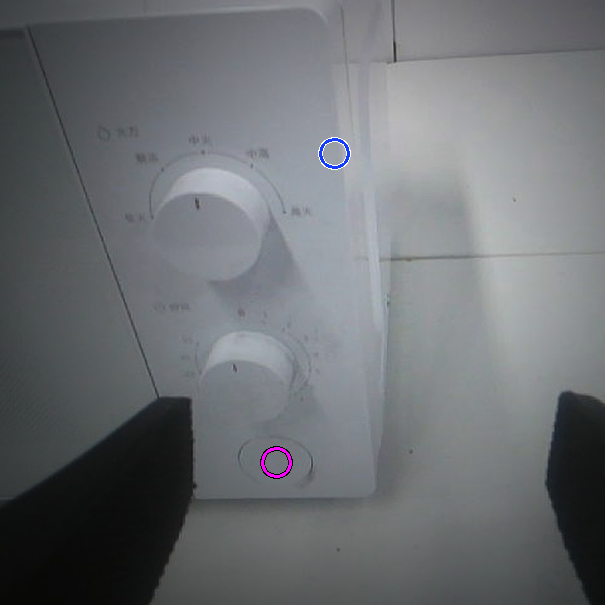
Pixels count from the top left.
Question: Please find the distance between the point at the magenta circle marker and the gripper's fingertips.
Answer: 0.20 metres.

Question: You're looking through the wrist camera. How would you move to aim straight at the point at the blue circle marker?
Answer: Left: 0.01 metres / up: 0.04 metres.

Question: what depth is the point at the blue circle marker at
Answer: 0.21 metres.

